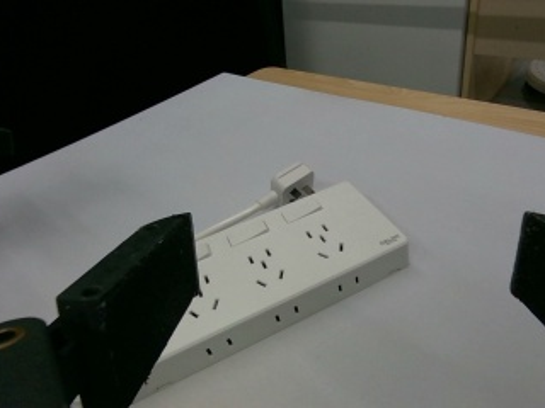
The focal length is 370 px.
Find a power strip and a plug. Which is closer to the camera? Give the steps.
Power strip: pixel (300, 257), depth ≈ 24.6 cm
Plug: pixel (293, 181), depth ≈ 30.4 cm
Depths: 24.6 < 30.4
Closer: power strip
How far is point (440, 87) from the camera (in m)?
1.480
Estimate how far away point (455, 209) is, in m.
0.299
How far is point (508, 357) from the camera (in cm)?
20.0
